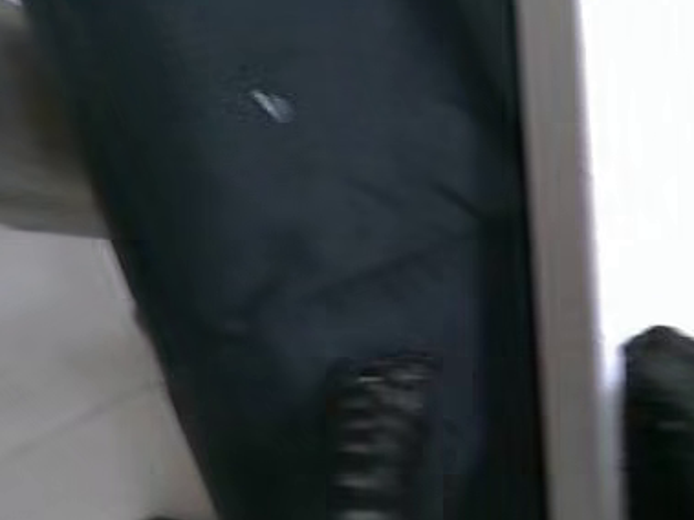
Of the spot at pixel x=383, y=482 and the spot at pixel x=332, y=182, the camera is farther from the spot at pixel x=332, y=182.
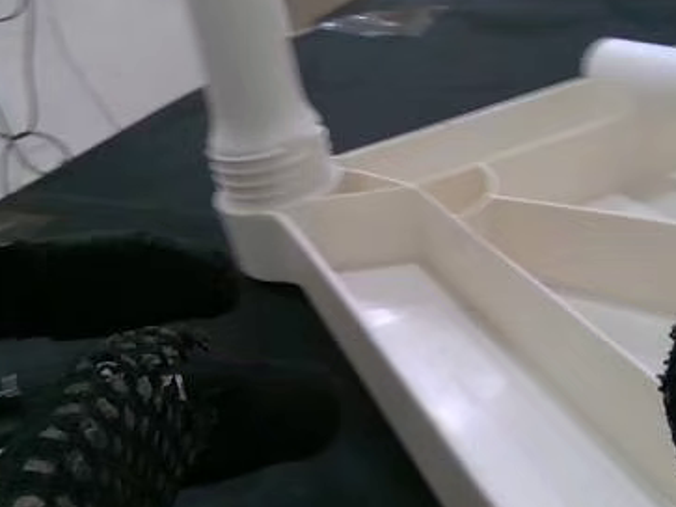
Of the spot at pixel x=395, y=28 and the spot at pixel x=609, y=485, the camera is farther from the spot at pixel x=395, y=28.
